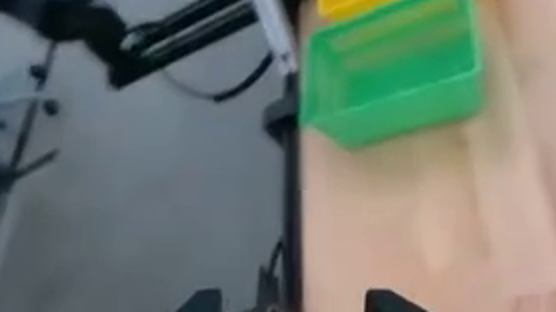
> Give me the range from the camera to pixel (239, 189). (in meters) Round it. Digits only.
1.9
> Give me the range from the camera to pixel (73, 27). (in meters) Round it. Digits only.
0.8
> Give me the range from the camera to pixel (33, 275). (in meters) Round it. Digits only.
2.2
